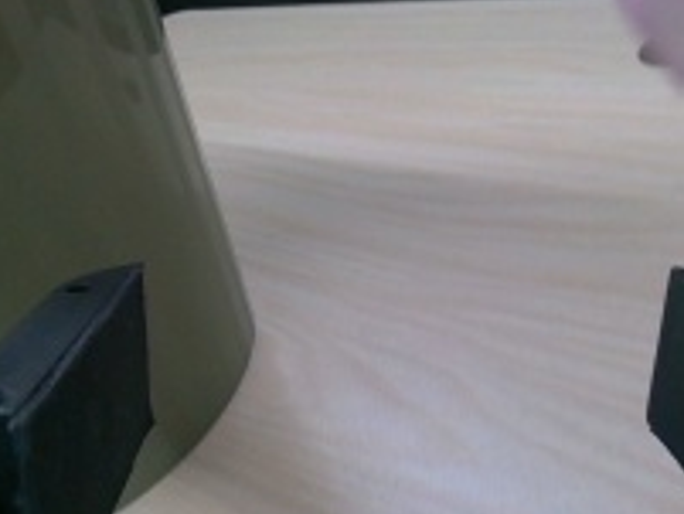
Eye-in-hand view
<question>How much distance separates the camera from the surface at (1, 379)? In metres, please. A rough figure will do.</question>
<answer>0.07m</answer>
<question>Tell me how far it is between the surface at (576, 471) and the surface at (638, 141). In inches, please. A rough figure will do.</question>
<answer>7in</answer>
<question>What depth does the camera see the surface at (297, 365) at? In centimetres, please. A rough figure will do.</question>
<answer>26cm</answer>
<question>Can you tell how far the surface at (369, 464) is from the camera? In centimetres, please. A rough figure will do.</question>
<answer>22cm</answer>
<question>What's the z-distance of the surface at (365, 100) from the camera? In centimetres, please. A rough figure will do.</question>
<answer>44cm</answer>
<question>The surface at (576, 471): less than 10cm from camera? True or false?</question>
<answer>false</answer>
